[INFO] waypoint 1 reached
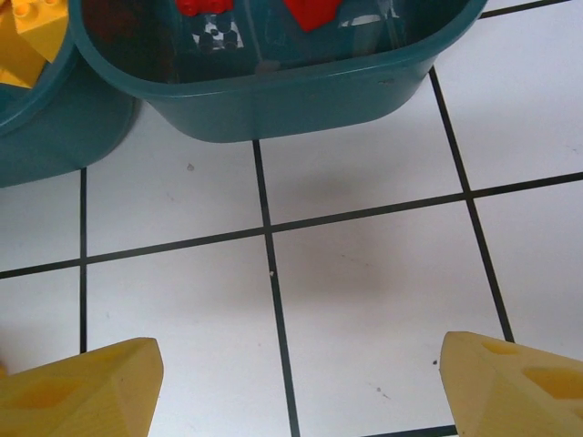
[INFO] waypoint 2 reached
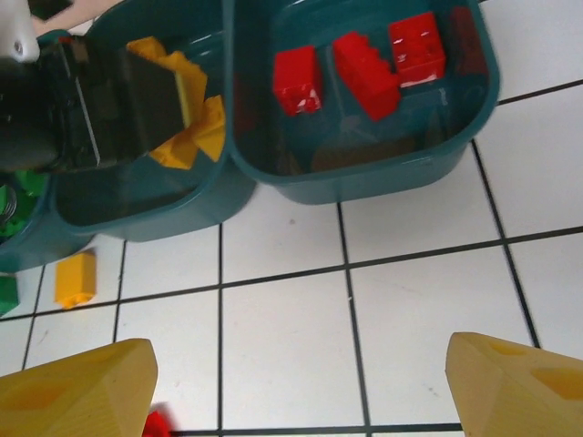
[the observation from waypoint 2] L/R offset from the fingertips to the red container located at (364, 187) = 1.7 inches to the right
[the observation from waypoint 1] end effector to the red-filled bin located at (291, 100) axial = 3.0 inches
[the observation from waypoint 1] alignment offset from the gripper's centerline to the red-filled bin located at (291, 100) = 0.1 inches to the left, then 2.1 inches up
